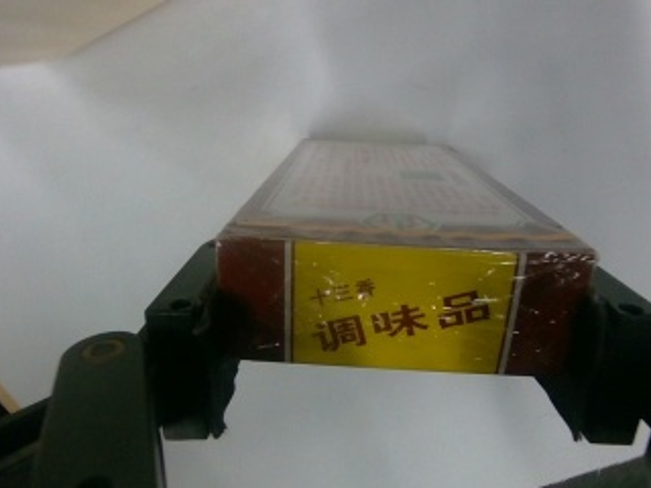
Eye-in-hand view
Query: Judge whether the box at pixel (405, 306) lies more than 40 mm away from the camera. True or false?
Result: True.
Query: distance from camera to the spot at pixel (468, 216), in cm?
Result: It's roughly 8.6 cm from the lens.
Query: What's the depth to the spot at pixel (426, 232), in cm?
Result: It's about 7.5 cm away.
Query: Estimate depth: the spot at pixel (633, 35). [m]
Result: 0.170 m, roughly.
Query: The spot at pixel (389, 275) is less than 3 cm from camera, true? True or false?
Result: False.
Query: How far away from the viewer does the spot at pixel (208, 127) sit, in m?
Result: I'd estimate 0.188 m.
